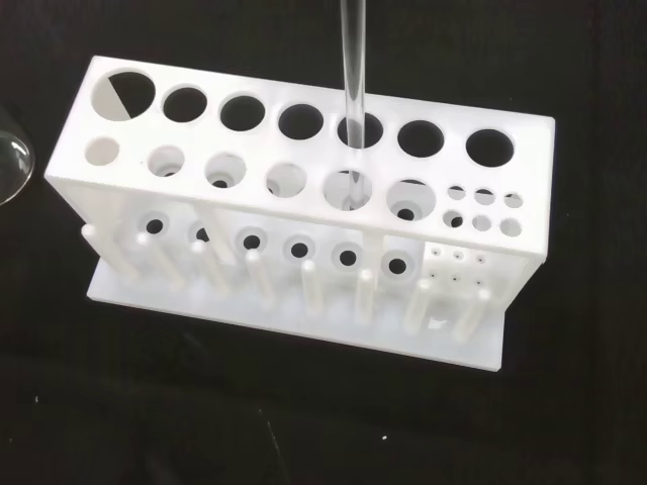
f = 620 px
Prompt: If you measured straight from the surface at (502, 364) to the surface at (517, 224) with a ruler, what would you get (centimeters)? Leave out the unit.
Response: 9.7

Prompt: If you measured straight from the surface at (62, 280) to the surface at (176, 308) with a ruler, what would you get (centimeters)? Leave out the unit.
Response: 7.1

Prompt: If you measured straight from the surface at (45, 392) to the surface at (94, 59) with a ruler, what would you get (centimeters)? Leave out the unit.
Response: 17.6

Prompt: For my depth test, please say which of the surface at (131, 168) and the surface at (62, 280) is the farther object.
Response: surface at (62, 280)

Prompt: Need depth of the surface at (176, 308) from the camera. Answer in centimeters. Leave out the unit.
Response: 34.4

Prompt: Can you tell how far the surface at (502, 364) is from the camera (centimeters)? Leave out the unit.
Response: 33.0

